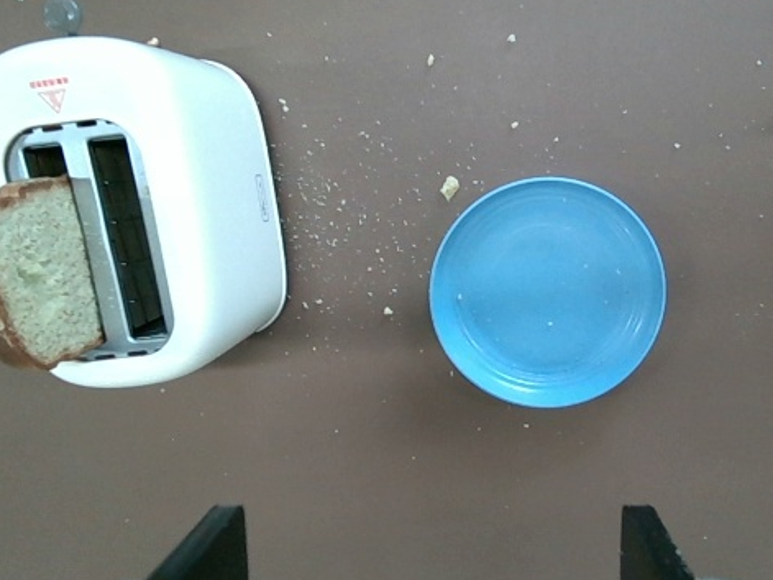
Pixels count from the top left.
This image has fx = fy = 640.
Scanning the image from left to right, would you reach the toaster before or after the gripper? Before
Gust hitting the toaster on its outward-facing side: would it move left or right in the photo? Right
